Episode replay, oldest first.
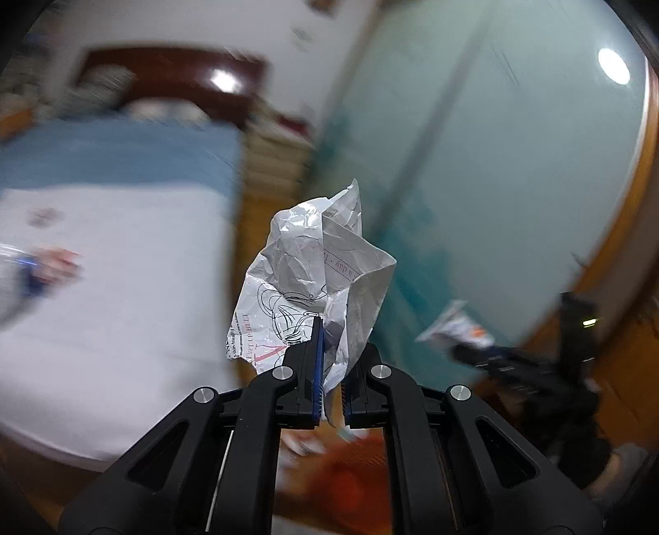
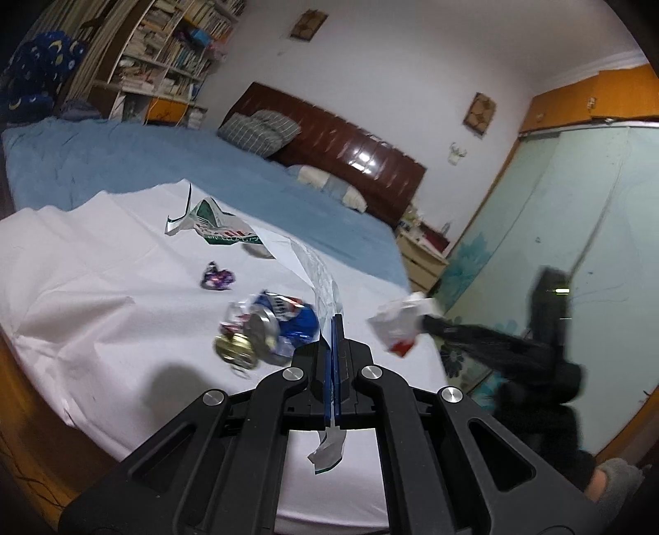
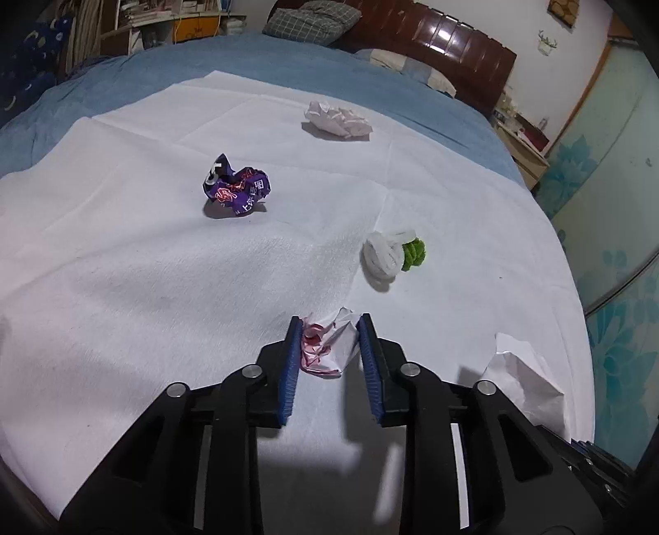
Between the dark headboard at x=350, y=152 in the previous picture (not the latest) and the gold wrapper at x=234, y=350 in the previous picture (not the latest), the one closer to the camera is the gold wrapper.
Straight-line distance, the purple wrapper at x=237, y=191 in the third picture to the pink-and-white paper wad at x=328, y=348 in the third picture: 122 millimeters.
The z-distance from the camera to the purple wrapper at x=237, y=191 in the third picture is 166 millimeters.
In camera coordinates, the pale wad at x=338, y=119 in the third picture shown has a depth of 318 millimeters.
